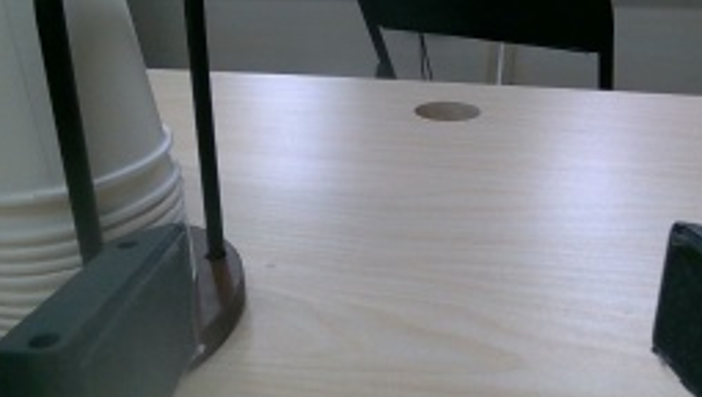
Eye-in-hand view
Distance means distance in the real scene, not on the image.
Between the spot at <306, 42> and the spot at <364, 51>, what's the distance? Roughly 16.2cm.
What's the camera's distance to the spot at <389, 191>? Roughly 32.2cm.
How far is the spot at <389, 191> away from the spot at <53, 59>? Roughly 19.8cm.
